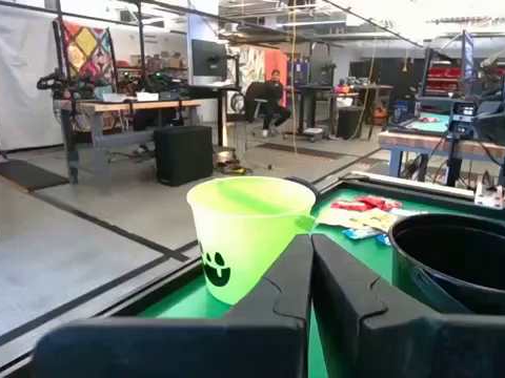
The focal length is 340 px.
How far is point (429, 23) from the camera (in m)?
4.864
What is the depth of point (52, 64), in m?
4.458
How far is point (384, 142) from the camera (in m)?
1.793
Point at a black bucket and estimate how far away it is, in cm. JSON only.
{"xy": [482, 268], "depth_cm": 33.0}
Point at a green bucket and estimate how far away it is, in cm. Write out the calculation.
Pixel: (274, 216)
Opposite edges: (201, 246), (314, 221)
Apparent size = sqrt((314 - 201)^2 + (246 - 221)^2) = 116 px
Physical size: about 12.3 cm
Distance = focal length * physical size / apparent size = 340 * 12.3 / 116 = 36.1 cm
